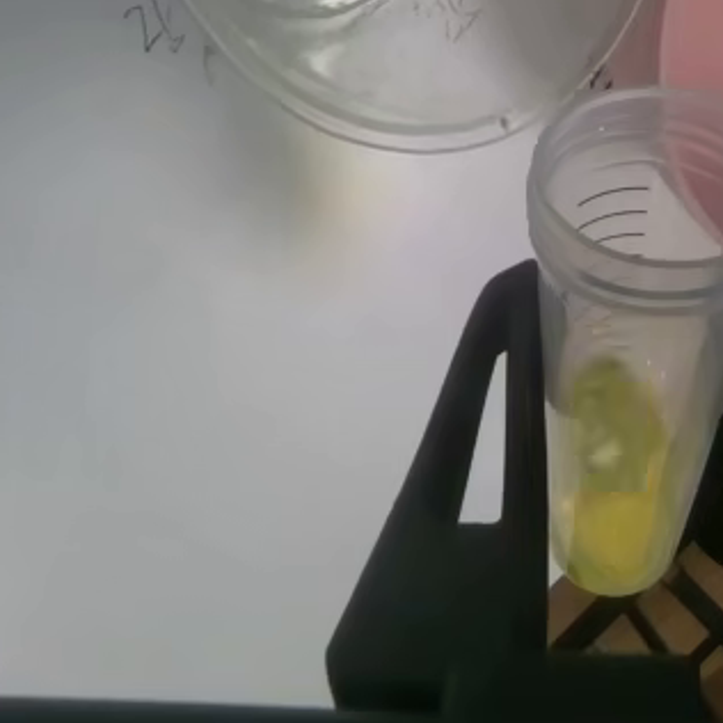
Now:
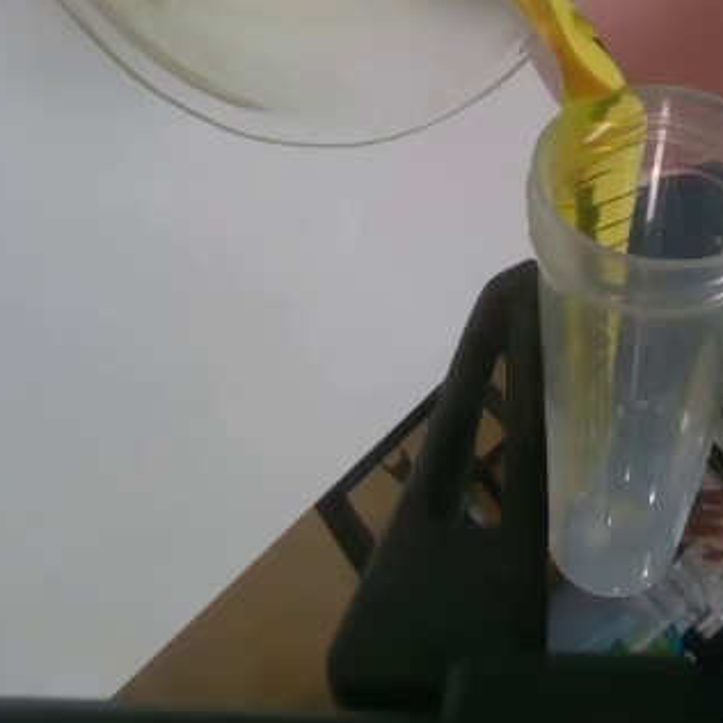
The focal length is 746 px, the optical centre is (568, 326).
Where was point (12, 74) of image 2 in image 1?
[227, 202]
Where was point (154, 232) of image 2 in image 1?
[329, 345]
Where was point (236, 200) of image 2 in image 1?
[400, 318]
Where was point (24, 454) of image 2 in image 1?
[212, 556]
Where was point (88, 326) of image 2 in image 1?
[271, 431]
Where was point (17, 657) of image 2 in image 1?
out of view
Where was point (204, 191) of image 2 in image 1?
[372, 308]
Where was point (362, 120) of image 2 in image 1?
[510, 246]
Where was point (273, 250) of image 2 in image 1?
[433, 370]
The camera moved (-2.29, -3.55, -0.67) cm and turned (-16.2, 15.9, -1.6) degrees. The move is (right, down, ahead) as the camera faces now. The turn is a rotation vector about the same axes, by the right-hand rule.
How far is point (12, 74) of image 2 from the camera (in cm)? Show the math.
In image 1: (227, 202)
Lens distortion: too large to triangulate
Depth by eye ≈ 16.6 cm
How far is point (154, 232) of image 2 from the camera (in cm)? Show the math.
In image 1: (329, 345)
Lens distortion: small
Without the rotation = (329, 345) rotated by (16.2, -15.9, 1.6) degrees = (57, 103)
Disparity in y = 103 - 232 = -129 px
Pixels from centre = 103 - 326 = -223 px
Depth = (focal length * move down - pixels from centre * move ahead) / disparity = (746 * (-3.55) - (-223) * (-0.67)) / (-129) = (-2648.3 - 149.41) / (-129) = -2797.71 / (-129) = 21.7 cm
